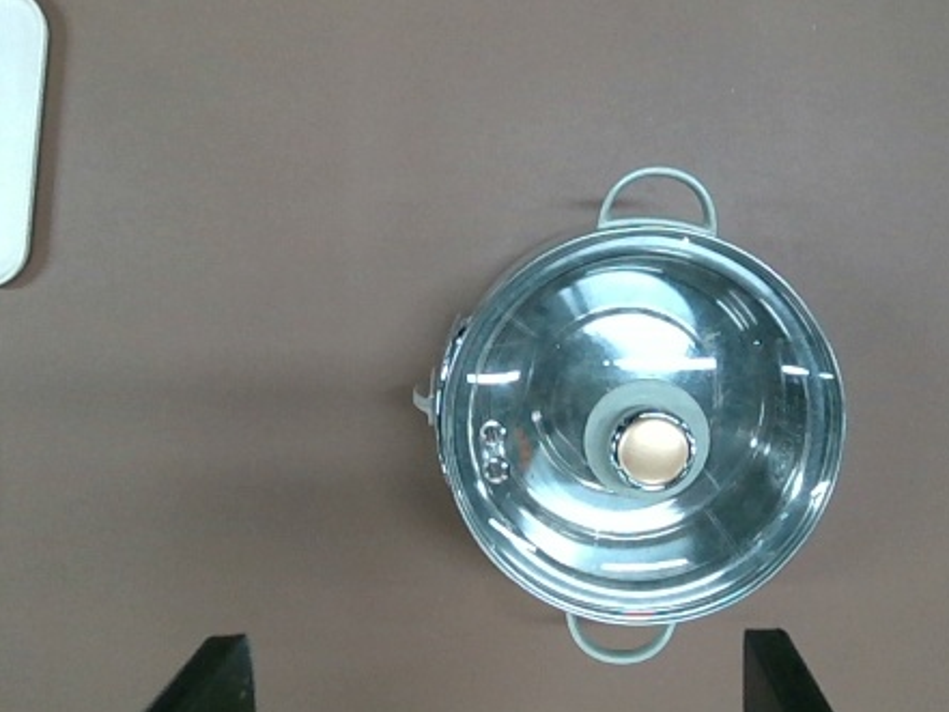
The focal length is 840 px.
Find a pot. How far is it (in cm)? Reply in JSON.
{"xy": [644, 446], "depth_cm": 44.8}
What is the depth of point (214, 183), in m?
0.611
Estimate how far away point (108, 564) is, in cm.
63.4
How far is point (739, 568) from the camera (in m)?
0.517
